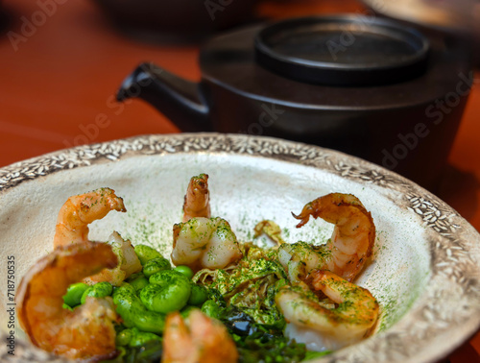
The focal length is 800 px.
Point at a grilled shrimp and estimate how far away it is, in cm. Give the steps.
Pixel: (325, 314)
Edges: (276, 303), (377, 316)
Size in the image = sqrt((377 - 276)**2 + (316 - 303)**2) = 102 px
Real size ~ 4.0 cm
Depth = focal length * real size / size in the image = 800 * 4.0 / 102 = 31.4 cm
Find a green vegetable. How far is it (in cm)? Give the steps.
Pixel: (136, 310)
Edges: (114, 291), (160, 332)
Size in the image = sqrt((160 - 114)**2 + (332 - 291)**2) = 62 px
Real size ~ 2.5 cm
Depth = focal length * real size / size in the image = 800 * 2.5 / 62 = 32.3 cm
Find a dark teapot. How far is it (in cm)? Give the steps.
Pixel: (324, 90)
Edges: (129, 76), (466, 99)
Size in the image = sqrt((466 - 129)**2 + (99 - 76)**2) = 338 px
Real size ~ 17.7 cm
Depth = focal length * real size / size in the image = 800 * 17.7 / 338 = 41.9 cm
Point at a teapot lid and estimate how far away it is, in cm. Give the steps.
Pixel: (343, 50)
Edges: (254, 44), (427, 54)
Size in the image = sqrt((427 - 254)**2 + (54 - 44)**2) = 173 px
Real size ~ 9.6 cm
Depth = focal length * real size / size in the image = 800 * 9.6 / 173 = 44.4 cm
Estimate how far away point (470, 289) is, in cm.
30.7
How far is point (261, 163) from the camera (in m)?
0.397
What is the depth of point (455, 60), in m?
0.452
